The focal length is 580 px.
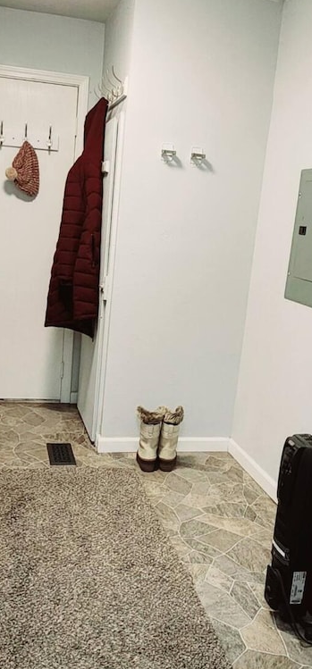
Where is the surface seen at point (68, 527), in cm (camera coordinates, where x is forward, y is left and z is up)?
(247, 37, -82)

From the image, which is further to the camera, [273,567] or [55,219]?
[55,219]

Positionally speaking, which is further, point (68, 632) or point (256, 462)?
point (256, 462)

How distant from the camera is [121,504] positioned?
2723mm

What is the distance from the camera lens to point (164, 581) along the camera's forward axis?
85.6 inches

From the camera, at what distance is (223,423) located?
343 centimetres

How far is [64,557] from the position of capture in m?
2.25

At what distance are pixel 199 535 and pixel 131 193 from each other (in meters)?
1.66

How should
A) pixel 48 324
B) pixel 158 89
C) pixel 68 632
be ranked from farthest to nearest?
pixel 48 324 → pixel 158 89 → pixel 68 632

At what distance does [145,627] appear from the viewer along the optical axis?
1.91 metres

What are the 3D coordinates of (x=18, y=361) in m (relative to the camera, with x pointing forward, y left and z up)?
(3.86, 0.92, -0.18)

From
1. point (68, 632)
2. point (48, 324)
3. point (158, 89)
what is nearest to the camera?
point (68, 632)

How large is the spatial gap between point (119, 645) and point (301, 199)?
1.98m

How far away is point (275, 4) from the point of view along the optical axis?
2.96 meters

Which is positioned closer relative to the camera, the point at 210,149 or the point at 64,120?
the point at 210,149

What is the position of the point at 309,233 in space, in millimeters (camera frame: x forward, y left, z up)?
(2620, -680, 448)

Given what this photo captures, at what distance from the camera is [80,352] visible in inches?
153

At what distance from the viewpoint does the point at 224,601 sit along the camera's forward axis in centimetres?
210

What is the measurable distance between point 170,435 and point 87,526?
770mm

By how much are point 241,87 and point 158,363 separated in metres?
1.50

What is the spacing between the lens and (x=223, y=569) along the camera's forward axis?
2.30 m

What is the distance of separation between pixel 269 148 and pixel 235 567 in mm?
2057

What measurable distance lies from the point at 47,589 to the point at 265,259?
1914mm
